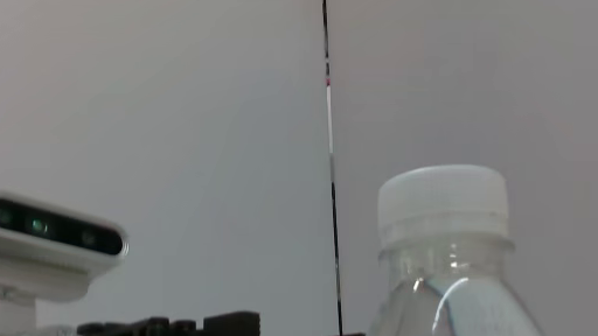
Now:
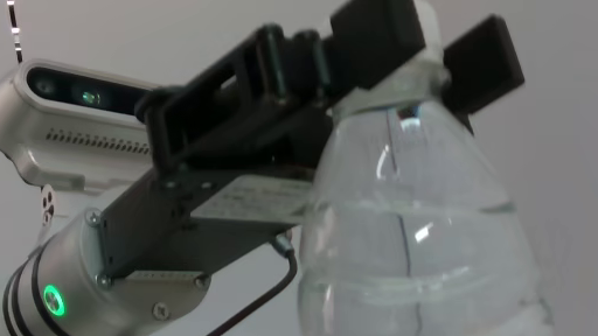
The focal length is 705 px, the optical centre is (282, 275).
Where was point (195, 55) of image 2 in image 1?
[137, 131]
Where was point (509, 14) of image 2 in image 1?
[422, 120]
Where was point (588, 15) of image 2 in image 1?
[485, 130]
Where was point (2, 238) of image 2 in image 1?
out of view
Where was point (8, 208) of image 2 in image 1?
out of view
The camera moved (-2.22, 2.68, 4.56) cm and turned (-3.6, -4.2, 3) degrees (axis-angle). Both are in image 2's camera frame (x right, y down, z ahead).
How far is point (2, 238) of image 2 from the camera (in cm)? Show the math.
In image 1: out of view, so can't triangulate
Estimated depth ≈ 69.2 cm
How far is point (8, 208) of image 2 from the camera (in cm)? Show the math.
In image 1: out of view, so can't triangulate
Estimated depth ≈ 69.0 cm
